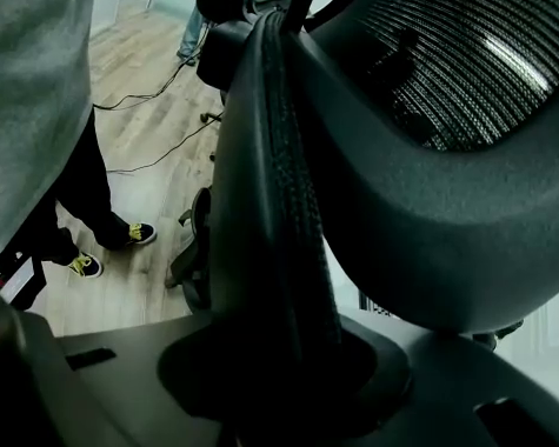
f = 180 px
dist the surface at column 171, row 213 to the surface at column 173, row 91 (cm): 108.9
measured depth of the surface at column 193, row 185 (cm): 104.9
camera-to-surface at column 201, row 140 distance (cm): 117.1
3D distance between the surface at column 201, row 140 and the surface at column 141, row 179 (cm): 52.3
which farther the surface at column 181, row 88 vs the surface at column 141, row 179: surface at column 181, row 88
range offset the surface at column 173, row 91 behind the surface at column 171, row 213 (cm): 20.8
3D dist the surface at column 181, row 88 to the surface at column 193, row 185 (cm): 97.2
